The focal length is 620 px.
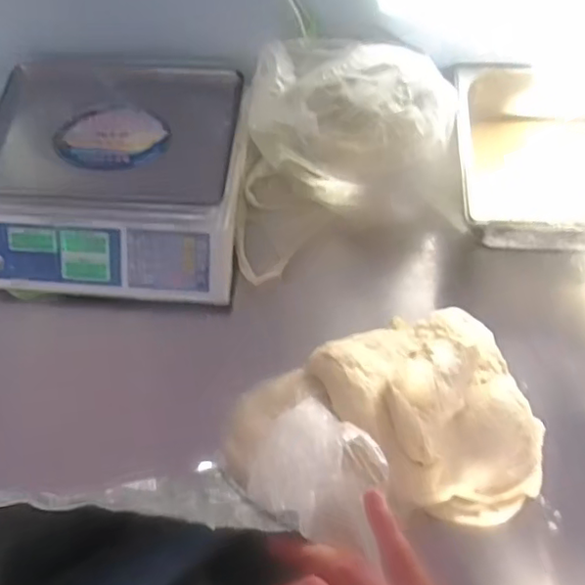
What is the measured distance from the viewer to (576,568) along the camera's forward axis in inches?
28.73

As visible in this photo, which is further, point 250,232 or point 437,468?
point 250,232

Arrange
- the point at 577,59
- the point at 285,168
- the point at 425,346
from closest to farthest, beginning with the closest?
the point at 425,346 → the point at 285,168 → the point at 577,59

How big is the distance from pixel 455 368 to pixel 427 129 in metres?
0.303

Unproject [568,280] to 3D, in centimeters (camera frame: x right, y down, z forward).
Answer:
(36.7, -1.6, 82.4)

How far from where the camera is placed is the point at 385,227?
81.6cm

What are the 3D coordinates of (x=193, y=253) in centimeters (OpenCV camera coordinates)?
(-12.8, -5.0, 79.7)

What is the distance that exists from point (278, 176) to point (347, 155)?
6.46 inches

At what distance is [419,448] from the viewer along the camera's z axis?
61.9cm

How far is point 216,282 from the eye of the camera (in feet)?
2.631

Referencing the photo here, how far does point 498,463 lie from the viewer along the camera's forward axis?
2.104ft

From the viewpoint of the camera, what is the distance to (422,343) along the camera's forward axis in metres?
0.694

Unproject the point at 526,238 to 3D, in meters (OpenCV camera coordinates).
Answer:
(0.314, -0.073, 0.830)

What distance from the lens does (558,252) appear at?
841 millimetres

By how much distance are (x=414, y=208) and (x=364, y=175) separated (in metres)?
0.100

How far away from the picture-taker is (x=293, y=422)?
1.904 feet

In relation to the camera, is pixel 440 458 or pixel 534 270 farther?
pixel 534 270

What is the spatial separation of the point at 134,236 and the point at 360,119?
326mm

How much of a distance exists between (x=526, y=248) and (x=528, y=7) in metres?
1.065

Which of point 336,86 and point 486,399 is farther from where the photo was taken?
point 336,86

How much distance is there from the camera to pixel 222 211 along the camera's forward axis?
78.6 centimetres

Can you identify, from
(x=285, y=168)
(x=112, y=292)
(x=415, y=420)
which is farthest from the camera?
(x=285, y=168)

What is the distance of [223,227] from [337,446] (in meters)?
0.342
